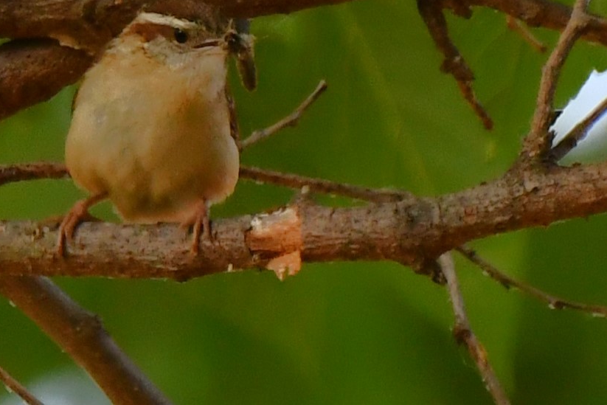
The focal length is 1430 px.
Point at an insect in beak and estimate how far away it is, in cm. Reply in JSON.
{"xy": [243, 53], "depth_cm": 52.3}
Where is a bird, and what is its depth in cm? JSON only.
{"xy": [158, 121], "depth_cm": 52.5}
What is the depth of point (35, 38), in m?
0.511
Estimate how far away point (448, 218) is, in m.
0.403
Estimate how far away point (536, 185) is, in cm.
39.6
